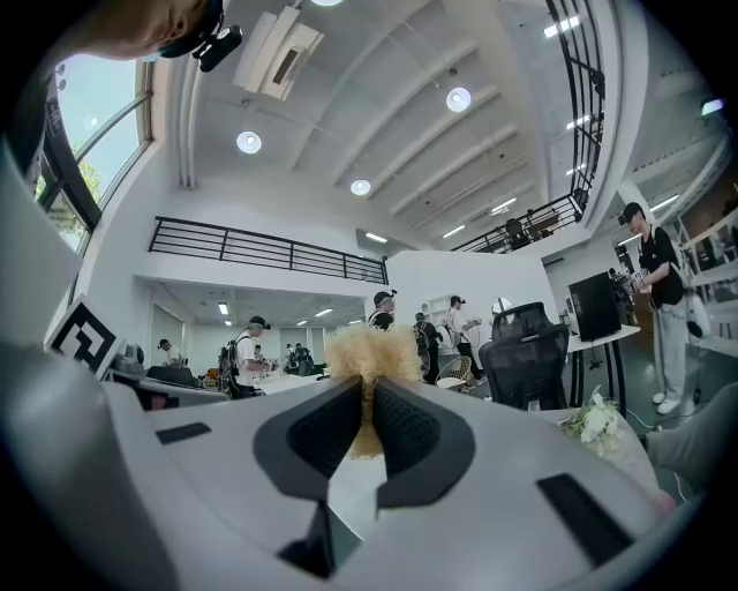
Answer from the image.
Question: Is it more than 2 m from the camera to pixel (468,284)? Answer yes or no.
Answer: Yes

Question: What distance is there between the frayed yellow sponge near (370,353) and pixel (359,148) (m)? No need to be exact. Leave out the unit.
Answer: 5.2

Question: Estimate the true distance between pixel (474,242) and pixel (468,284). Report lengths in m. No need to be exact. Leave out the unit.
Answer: 2.3

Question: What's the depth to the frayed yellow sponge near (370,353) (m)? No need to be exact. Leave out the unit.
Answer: 0.1

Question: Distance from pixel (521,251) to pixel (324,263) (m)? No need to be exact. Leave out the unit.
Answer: 5.2

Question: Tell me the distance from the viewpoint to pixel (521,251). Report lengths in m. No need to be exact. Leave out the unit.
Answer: 3.6

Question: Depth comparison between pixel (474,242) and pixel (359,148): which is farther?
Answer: pixel (474,242)

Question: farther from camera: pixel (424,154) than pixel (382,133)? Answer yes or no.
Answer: Yes

